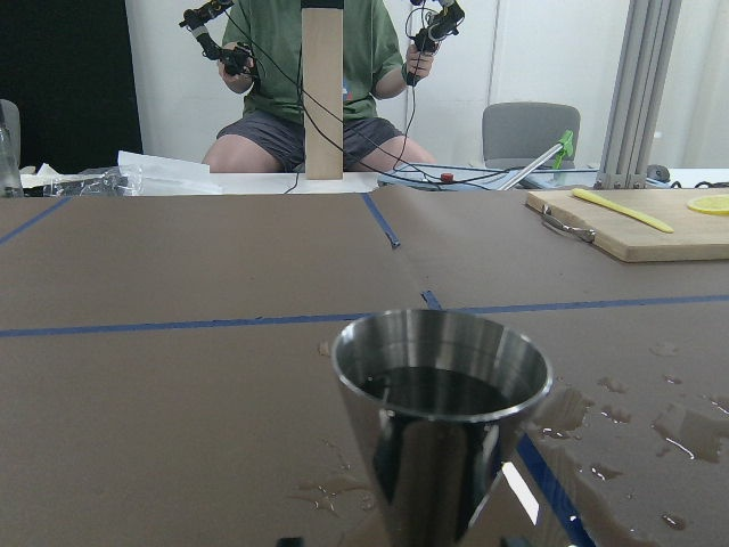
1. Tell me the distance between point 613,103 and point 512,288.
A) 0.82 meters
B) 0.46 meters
B
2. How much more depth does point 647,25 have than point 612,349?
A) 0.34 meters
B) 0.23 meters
A
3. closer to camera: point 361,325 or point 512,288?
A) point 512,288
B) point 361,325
B
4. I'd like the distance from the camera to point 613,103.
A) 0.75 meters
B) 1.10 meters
A
